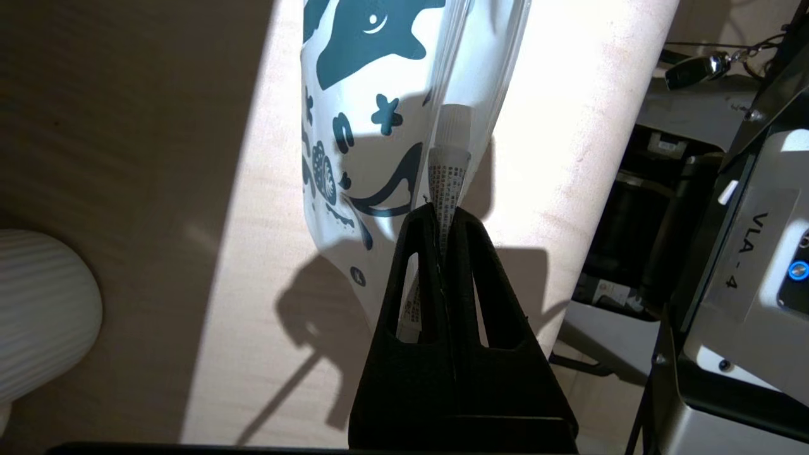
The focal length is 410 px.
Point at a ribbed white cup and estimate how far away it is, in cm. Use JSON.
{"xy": [48, 288], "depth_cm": 21.3}
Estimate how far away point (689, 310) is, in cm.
34.8
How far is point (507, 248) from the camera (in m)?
0.229
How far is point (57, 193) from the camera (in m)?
0.240
